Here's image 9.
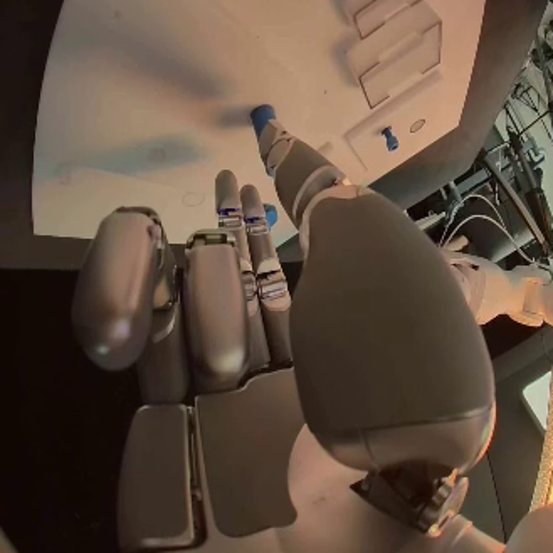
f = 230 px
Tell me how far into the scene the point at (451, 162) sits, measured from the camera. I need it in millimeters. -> 402 mm.
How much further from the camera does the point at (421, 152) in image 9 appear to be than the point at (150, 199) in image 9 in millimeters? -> 113 mm.
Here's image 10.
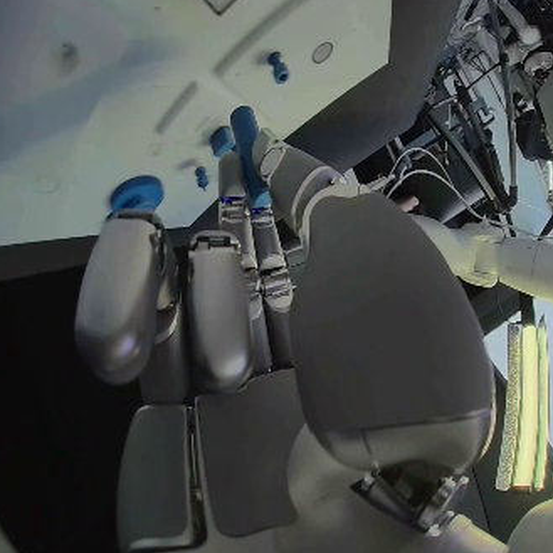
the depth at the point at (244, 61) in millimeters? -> 142 mm.
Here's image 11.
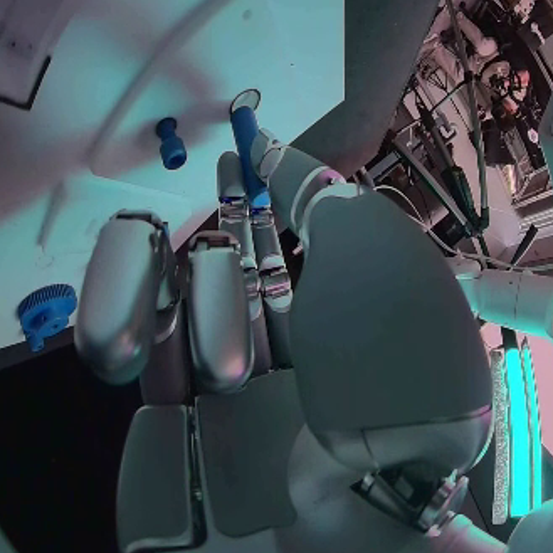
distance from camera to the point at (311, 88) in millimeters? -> 155 mm.
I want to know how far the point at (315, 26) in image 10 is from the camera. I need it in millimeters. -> 131 mm.
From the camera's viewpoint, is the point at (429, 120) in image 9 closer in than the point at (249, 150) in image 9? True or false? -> False.
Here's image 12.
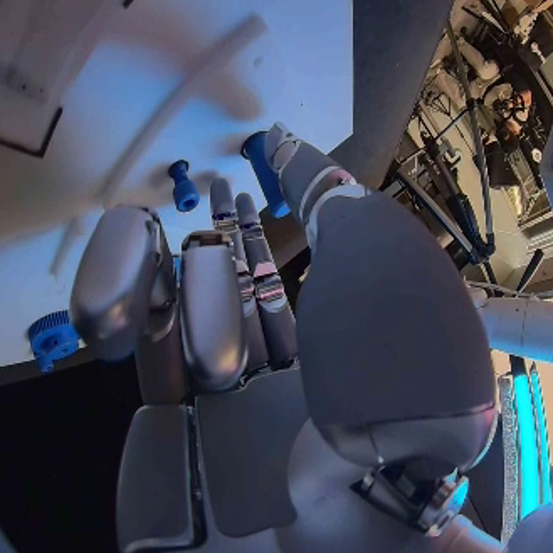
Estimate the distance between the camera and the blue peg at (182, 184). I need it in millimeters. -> 113 mm.
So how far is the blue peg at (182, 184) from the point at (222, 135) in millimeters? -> 31 mm.
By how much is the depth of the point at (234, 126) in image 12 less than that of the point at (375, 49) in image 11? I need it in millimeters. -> 35 mm.
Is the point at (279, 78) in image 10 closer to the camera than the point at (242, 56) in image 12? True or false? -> False.
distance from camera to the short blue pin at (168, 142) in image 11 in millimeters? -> 101 mm.
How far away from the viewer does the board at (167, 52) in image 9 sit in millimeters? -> 83 mm.
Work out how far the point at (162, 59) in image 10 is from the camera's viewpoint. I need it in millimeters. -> 113 mm.
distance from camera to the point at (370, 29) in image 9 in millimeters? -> 89 mm.
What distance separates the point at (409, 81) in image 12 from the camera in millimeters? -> 176 mm.
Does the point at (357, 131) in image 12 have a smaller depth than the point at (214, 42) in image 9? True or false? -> False.
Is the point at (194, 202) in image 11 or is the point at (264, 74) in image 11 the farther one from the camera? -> The point at (194, 202) in image 11.
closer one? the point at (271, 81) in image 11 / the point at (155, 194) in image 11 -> The point at (271, 81) in image 11.
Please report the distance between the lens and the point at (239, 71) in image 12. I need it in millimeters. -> 85 mm.
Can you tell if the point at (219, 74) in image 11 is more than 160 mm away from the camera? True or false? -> False.
